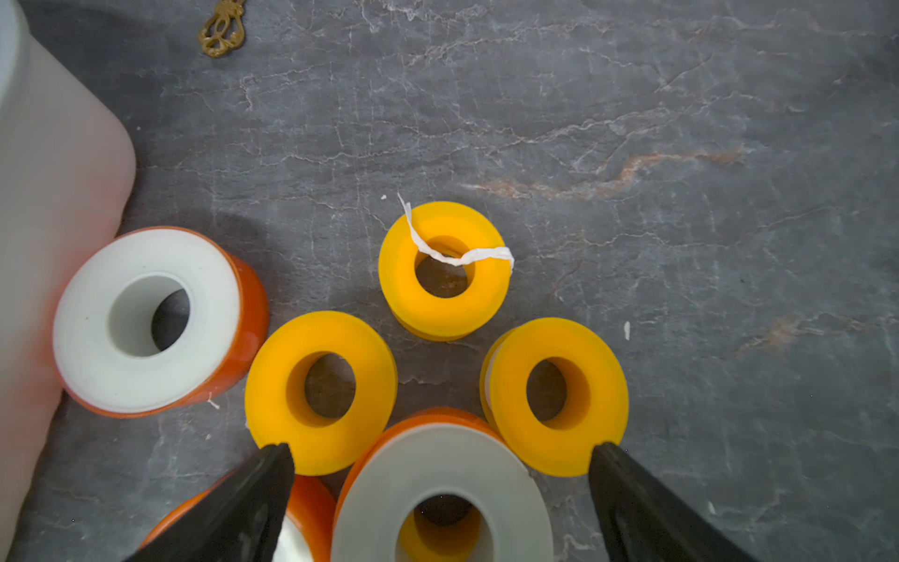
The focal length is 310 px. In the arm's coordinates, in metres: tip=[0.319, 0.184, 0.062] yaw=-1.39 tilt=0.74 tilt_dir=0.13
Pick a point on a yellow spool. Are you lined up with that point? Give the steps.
Yellow spool: at (554, 446)
Spot straight below the gripper: (441, 453)
Error right in the image ≈ 0.045 m
Error up in the image ≈ -0.002 m
Image right, in the arm's axes = (cos(yaw), sin(yaw)) = (cos(-1.39), sin(-1.39)) = (0.180, -0.984)
Image up, in the arm's axes = (-sin(yaw), cos(yaw)) = (0.984, 0.180)
Move = error right × image right + error up × image up = 0.045 × (0.180, -0.984) + (-0.002) × (0.984, 0.180) = (0.006, -0.045) m
Target = tip + move = (0.319, 0.184) + (0.006, -0.045) = (0.325, 0.139) m
Length of the move = √(0.006² + (-0.045)²) = 0.045 m
Lined up (within 0.02 m)? 0.045 ≥ 0.02, so no
